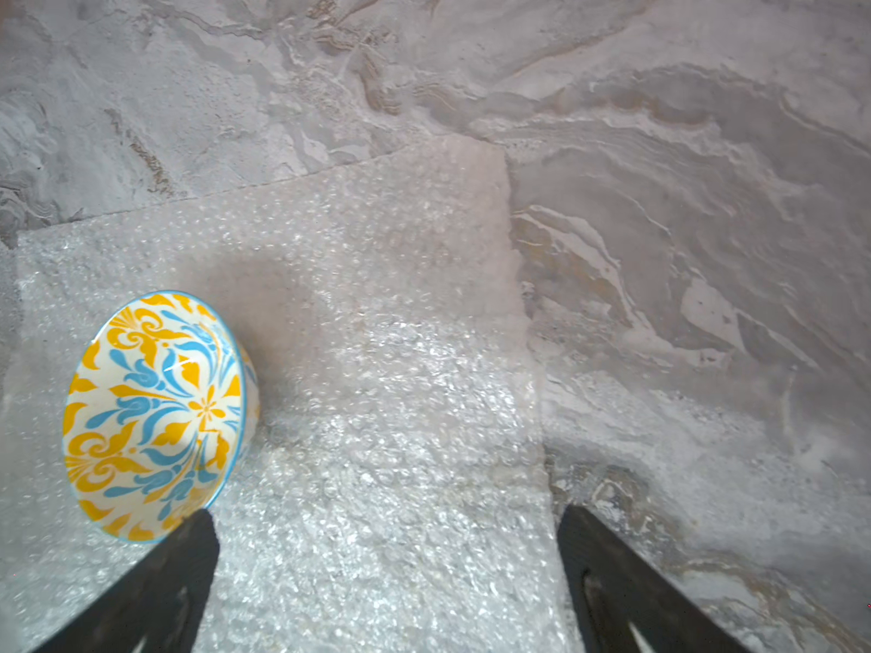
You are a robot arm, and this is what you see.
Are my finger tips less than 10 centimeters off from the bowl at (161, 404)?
No.
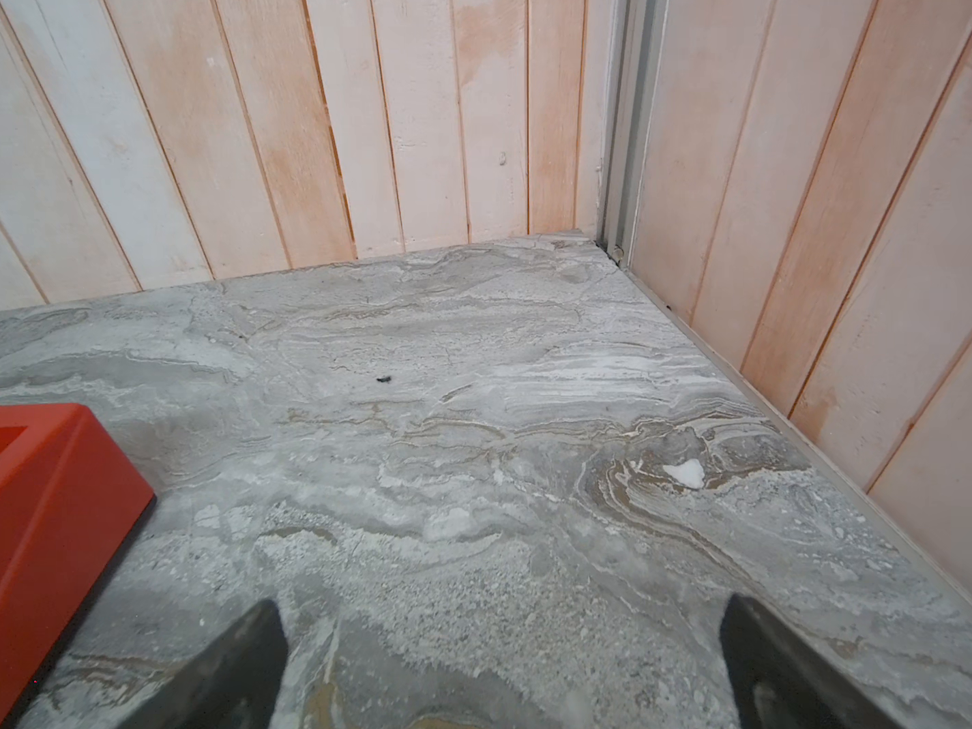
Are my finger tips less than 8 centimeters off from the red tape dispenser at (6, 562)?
No.
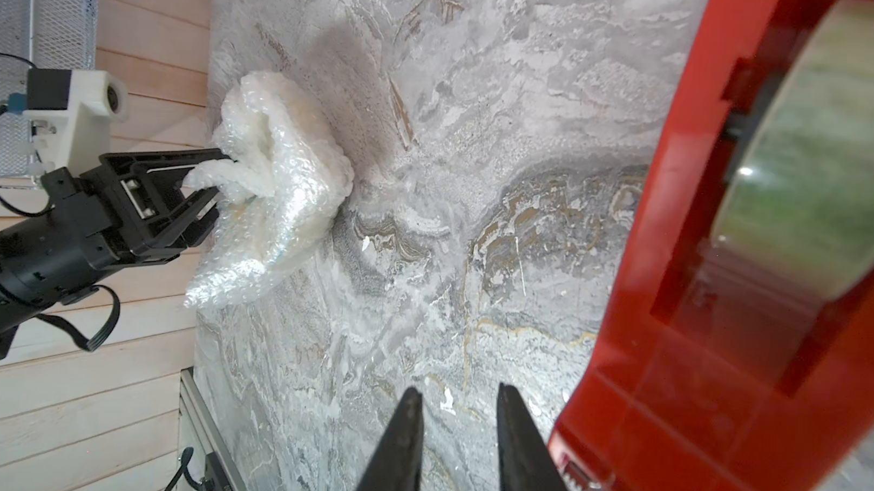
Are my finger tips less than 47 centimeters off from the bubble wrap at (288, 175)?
Yes.
